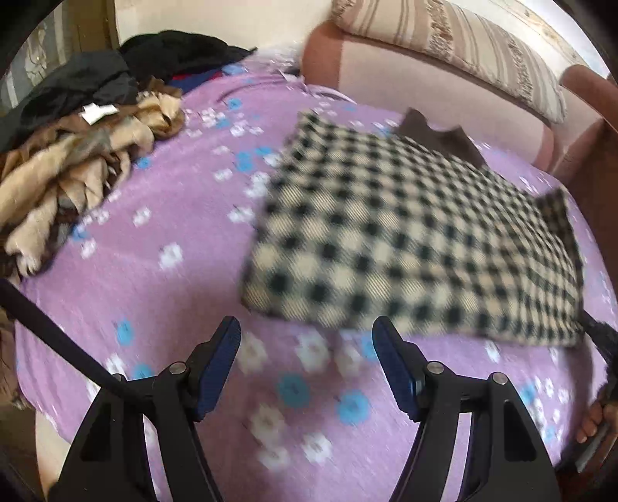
the sofa seen at 386,73 ↔ point 337,404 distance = 0.61 m
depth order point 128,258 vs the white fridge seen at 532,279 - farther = not found
point 367,178 observed depth = 0.20 m
depth difference (point 256,118 farther than point 478,256) = 0.17 m
the purple flowered bedspread seen at 162,216 distance to camera = 0.22 m
